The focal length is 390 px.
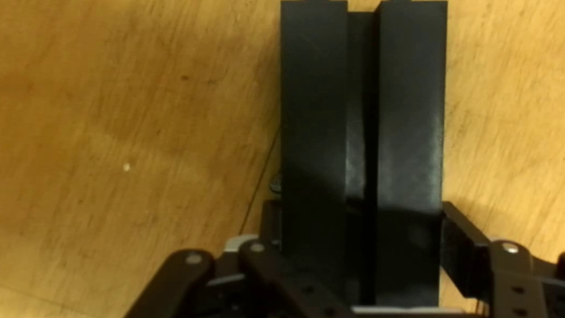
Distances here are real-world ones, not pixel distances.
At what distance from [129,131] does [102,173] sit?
2.1cm

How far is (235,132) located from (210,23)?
0.046 metres

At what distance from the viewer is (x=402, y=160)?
0.500ft

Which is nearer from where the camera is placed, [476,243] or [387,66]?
[476,243]

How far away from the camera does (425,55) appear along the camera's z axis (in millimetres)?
150

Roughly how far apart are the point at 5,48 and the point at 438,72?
0.567 ft

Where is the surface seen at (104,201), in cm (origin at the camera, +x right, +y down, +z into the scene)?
(-7.5, 1.8, 16.5)

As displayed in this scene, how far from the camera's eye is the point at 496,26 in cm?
16.8

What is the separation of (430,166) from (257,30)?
0.090 m

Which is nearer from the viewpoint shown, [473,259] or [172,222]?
[473,259]

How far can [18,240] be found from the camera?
164mm

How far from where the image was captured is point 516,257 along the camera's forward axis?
116mm

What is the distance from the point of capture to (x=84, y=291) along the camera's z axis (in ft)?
0.545

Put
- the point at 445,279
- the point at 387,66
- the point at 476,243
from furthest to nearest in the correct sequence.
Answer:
the point at 445,279, the point at 387,66, the point at 476,243

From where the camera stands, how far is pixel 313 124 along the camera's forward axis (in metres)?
0.150

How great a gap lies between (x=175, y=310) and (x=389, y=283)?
0.097 meters

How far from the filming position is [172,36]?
0.536ft

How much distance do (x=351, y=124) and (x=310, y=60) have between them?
0.031m

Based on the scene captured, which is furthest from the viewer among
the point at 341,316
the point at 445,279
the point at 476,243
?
the point at 445,279

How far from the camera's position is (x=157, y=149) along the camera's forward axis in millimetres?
165

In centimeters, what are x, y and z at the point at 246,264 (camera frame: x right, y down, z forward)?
(-1.0, 3.0, 11.2)

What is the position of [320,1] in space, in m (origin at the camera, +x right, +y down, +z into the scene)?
(0.014, -0.058, 0.146)

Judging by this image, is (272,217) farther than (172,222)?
No
